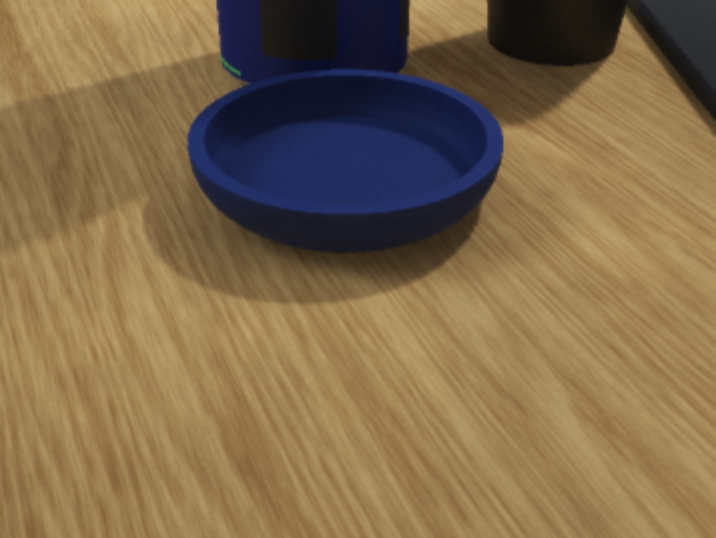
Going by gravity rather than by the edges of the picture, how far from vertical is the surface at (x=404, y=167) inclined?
90°.
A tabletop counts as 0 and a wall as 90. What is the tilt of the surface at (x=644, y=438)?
0°.
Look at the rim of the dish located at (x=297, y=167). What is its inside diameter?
78 mm.
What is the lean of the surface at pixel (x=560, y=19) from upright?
5°.
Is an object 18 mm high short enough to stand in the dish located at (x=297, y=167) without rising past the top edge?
No.
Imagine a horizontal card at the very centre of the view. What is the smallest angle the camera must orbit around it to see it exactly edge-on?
35°.
